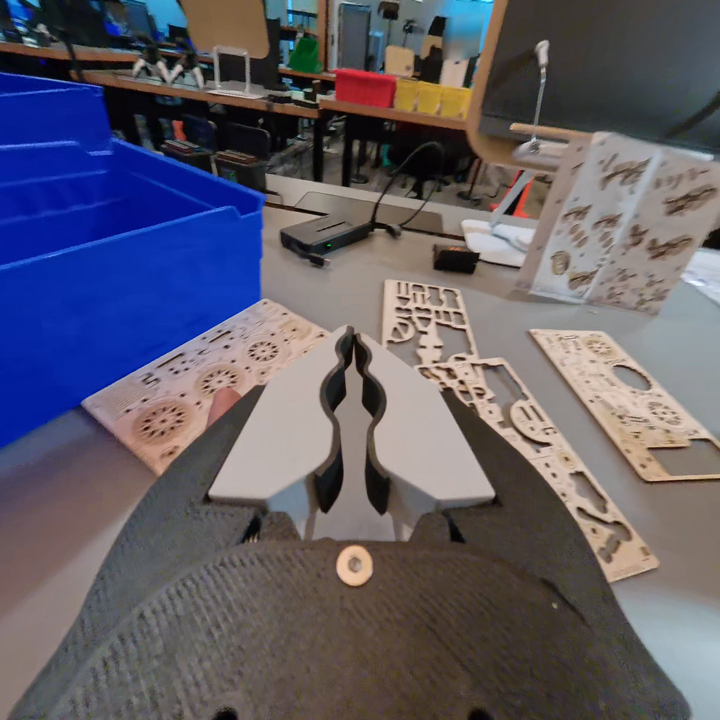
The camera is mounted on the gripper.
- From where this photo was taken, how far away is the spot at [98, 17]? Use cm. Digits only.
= 192.4
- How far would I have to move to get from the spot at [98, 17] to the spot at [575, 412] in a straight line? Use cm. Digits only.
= 334.2
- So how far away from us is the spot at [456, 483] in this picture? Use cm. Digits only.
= 6.8
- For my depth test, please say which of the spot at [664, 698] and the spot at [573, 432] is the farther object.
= spot at [573, 432]
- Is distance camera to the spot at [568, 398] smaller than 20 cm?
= no
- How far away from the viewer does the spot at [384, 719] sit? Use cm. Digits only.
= 3.6
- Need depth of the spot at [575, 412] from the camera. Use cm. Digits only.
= 25.0
